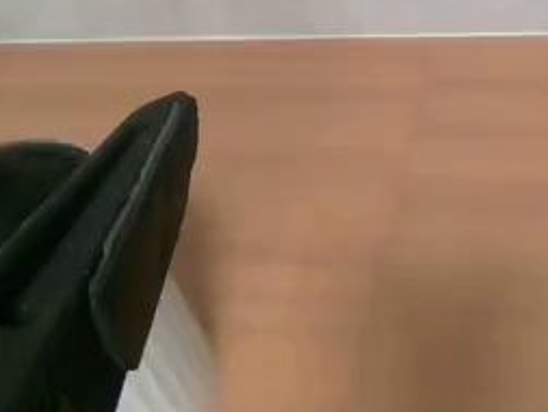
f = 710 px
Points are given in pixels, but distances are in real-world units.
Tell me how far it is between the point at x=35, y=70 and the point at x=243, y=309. 54.0 cm
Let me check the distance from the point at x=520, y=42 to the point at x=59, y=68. 59.3 cm
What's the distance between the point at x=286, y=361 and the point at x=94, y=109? 45.8 cm
